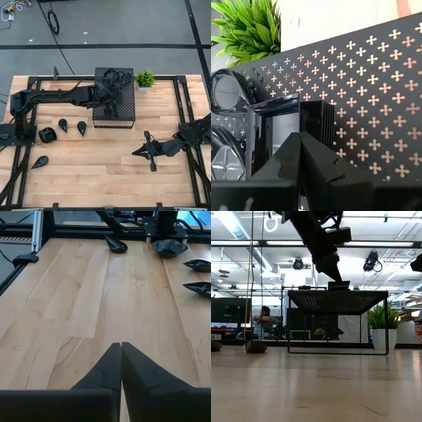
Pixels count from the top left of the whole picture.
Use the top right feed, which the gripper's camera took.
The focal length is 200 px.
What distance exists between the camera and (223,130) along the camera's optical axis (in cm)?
18.6

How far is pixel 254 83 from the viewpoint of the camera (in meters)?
0.212

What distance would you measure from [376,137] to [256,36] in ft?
0.682

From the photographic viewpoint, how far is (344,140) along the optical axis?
0.525 ft

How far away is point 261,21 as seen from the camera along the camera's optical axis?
26.4 centimetres

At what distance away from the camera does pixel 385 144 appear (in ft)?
0.484

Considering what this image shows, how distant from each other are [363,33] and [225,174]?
0.185 meters

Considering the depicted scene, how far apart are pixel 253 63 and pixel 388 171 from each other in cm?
17.0

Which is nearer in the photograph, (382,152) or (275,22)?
(382,152)

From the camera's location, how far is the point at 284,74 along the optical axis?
0.194 metres

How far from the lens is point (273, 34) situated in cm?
26.5

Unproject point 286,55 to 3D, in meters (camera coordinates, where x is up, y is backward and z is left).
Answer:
(0.050, -0.198, 0.031)

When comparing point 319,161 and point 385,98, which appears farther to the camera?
point 385,98

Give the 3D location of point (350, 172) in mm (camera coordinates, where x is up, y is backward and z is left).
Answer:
(-21, -65, -10)

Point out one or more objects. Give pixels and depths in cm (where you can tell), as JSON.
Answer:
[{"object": "mini plates", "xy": [223, 158]}, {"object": "box", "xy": [316, 123]}, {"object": "plant", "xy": [248, 24], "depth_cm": 25.3}]

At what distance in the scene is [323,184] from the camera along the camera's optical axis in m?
0.064

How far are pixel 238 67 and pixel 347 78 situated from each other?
13.6cm

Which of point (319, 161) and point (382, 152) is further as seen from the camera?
point (382, 152)
